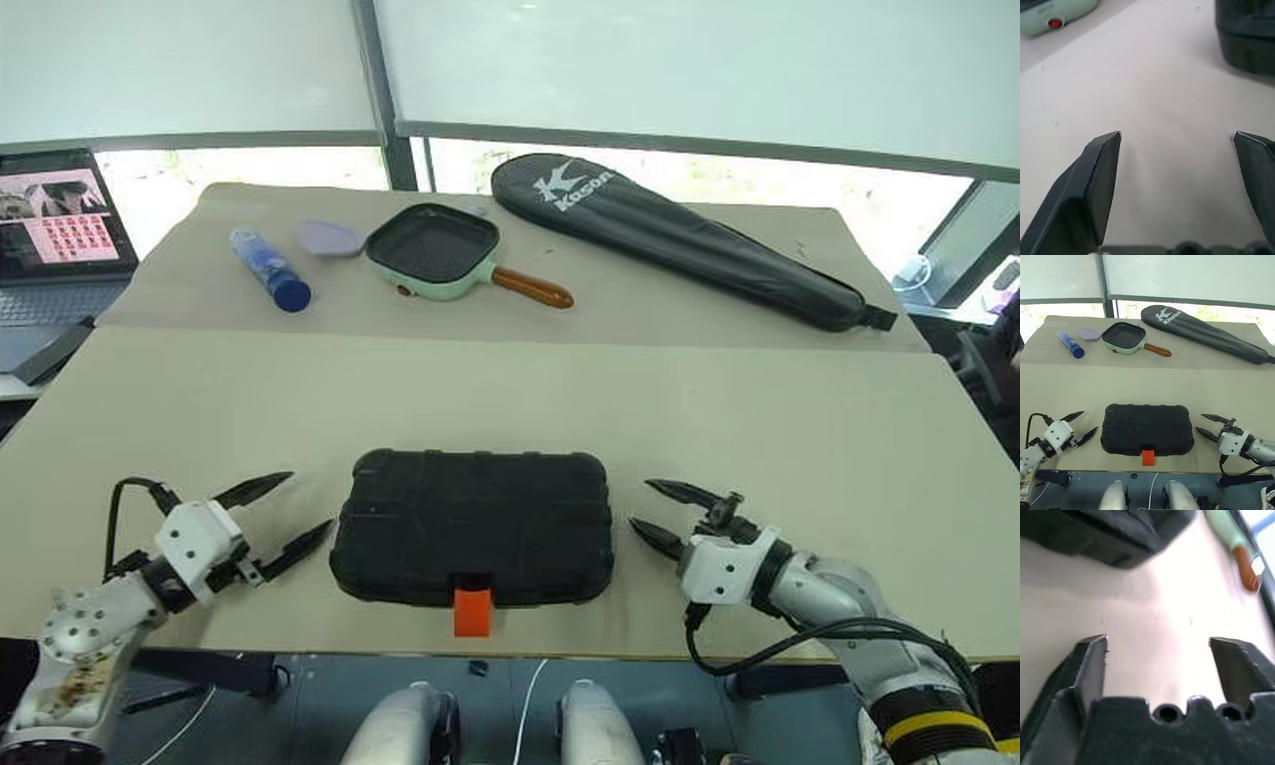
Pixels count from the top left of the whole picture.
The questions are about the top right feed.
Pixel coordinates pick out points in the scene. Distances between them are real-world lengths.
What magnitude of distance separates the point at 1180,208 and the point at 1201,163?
0.025 m

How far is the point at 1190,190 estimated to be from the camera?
8.5 cm

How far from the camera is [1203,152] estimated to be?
10.0cm

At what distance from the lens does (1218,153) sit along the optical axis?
0.097 meters

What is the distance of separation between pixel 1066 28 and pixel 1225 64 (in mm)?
296

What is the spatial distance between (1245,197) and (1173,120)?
0.179ft

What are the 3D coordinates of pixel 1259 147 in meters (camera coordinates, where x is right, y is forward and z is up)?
(0.042, 0.076, -0.008)

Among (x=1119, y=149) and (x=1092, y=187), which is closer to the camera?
(x=1092, y=187)

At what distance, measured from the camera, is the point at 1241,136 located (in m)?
0.093

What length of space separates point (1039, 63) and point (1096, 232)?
0.269m

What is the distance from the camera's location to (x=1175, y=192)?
0.280ft

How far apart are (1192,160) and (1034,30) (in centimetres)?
36.5

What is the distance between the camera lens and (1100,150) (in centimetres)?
7.4

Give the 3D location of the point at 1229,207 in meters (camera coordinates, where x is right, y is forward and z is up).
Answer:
(0.031, 0.076, -0.030)

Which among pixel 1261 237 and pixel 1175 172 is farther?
pixel 1175 172

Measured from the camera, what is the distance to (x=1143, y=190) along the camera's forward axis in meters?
0.089

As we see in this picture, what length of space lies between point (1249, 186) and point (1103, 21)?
0.294 metres

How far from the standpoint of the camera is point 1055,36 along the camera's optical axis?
1.104ft

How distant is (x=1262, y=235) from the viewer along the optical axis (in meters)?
0.067

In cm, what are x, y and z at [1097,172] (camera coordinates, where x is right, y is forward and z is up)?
(-1.6, 6.8, -1.4)

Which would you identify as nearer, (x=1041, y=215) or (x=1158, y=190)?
(x=1041, y=215)
